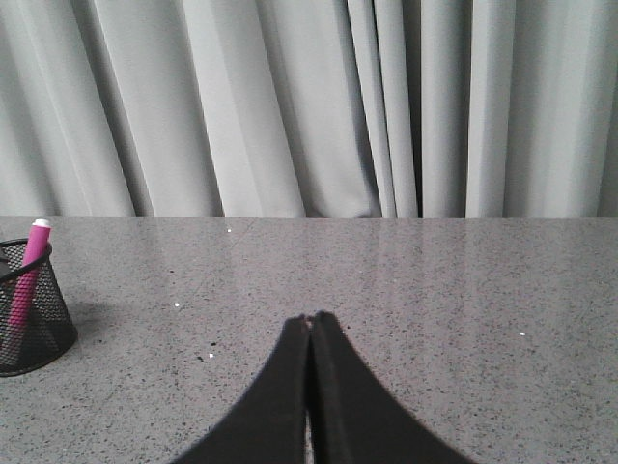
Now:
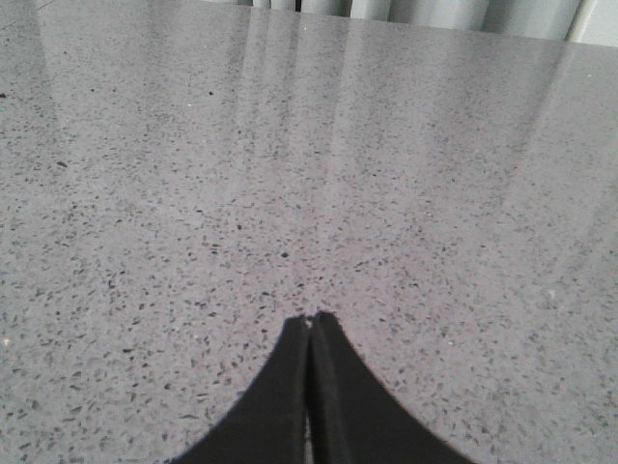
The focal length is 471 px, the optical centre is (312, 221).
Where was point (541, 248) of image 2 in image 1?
out of view
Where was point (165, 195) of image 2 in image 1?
hidden
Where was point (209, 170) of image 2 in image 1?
hidden
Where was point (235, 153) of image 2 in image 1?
hidden
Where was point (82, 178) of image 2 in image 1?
hidden
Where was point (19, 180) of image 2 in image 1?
hidden
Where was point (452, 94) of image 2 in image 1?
[556, 309]
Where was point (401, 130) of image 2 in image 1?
[503, 360]
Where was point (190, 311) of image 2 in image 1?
out of view
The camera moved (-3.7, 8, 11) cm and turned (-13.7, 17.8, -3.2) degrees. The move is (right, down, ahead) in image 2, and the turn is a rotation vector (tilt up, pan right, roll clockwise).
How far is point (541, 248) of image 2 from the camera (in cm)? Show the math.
Same point in image 1: out of view, so can't triangulate
Depth by eye ≈ 22.9 cm
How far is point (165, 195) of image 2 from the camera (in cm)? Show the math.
Same point in image 1: hidden, so can't triangulate
Depth by eye ≈ 23.0 cm
